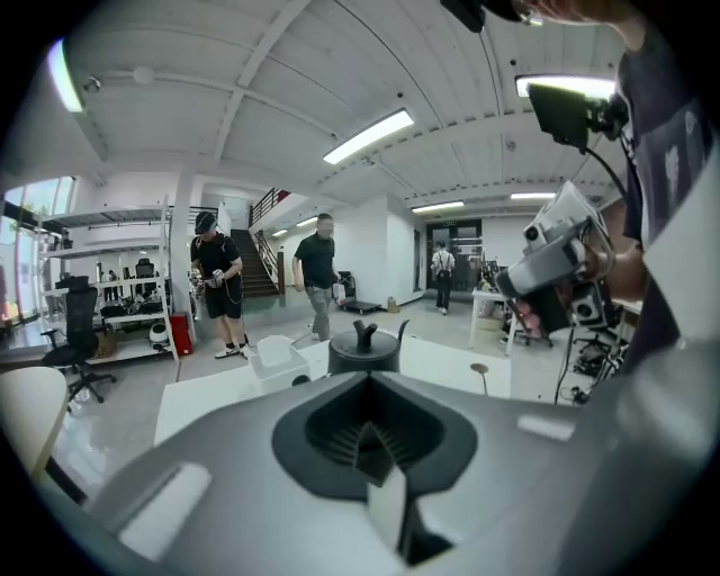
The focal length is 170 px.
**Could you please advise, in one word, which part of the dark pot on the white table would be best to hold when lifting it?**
Handle

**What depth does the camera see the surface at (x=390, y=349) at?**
Depth: 0.7 feet.

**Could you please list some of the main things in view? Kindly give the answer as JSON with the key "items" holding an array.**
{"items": ["people", "office chair", "metal shelves", "staircase", "ceiling lights", "white table", "dark pot", "gripper"]}

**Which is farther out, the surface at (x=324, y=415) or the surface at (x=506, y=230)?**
The farther one is the surface at (x=506, y=230).

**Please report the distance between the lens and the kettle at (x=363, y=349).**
It's about 0.7 feet away.

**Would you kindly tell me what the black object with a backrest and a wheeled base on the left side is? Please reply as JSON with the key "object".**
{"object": "office chair"}

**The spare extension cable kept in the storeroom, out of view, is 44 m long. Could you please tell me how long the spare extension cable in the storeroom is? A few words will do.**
It is 44 m long.

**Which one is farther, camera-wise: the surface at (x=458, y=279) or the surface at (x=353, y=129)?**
The surface at (x=458, y=279), by depth.

